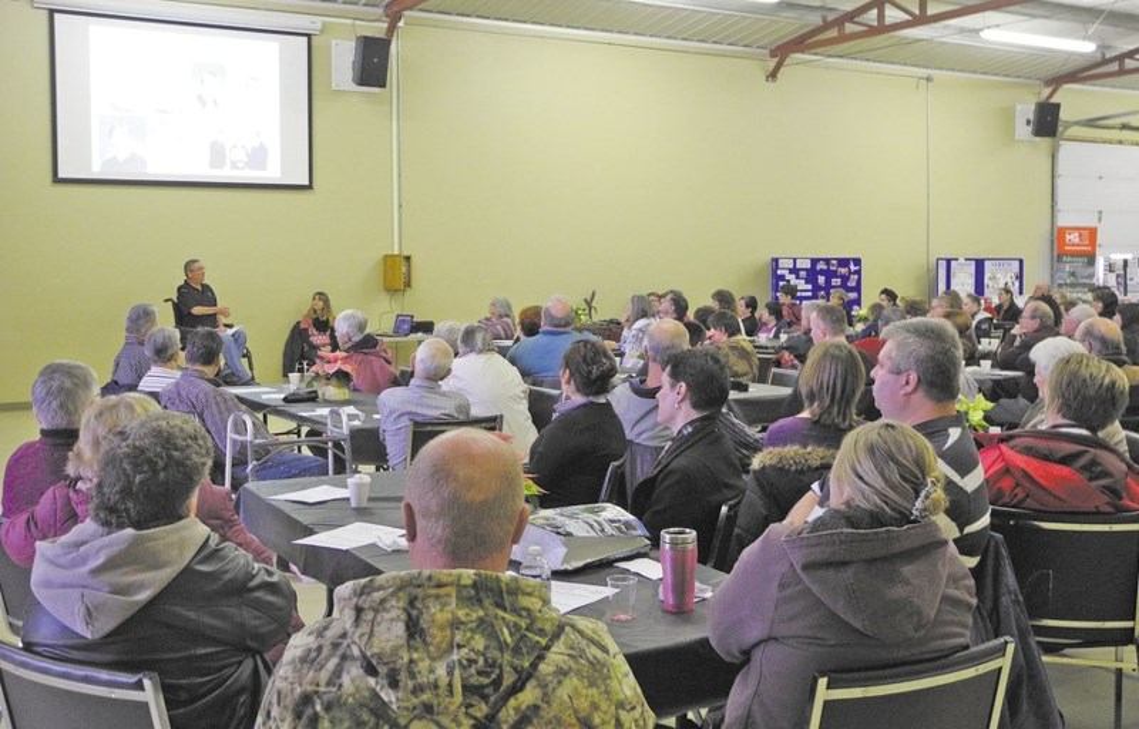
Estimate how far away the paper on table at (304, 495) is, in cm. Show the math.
Edges: (271, 499), (346, 488)
Actual size ≈ 24.7 cm
Size in pixels = sqrt((346 - 271)^2 + (499 - 488)^2) = 76 px
Focal length ≈ 1150 px
Depth = focal length * actual size / size in pixels = 1150 * 24.7 / 76 = 373.8 cm
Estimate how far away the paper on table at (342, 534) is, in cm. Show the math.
Edges: (302, 545), (396, 528)
Actual size ≈ 26.5 cm
Size in pixels = sqrt((396 - 302)^2 + (545 - 528)^2) = 96 px
Depth = focal length * actual size / size in pixels = 1150 * 26.5 / 96 = 317.4 cm
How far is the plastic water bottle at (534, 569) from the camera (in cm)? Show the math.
Edges: (528, 546), (549, 593)
Actual size ≈ 11.8 cm
Size in pixels = sqrt((549 - 528)^2 + (593 - 546)^2) = 51 px
Depth = focal length * actual size / size in pixels = 1150 * 11.8 / 51 = 266.1 cm
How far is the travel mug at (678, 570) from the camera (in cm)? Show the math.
Edges: (678, 527), (678, 614)
Actual size ≈ 19.0 cm
Size in pixels = 614 - 527 = 87 px
Depth = focal length * actual size / size in pixels = 1150 * 19.0 / 87 = 251.1 cm
